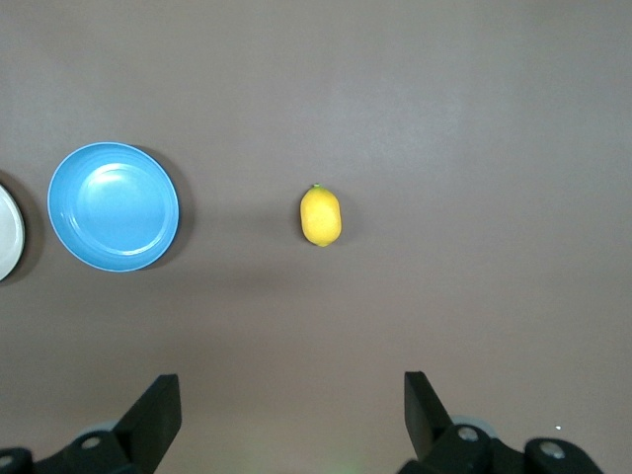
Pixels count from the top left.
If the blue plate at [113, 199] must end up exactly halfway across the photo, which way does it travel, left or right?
right
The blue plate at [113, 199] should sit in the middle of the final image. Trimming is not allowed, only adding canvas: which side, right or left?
left
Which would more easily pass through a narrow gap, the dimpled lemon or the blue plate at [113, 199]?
the dimpled lemon
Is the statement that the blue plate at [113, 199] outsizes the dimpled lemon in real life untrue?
no
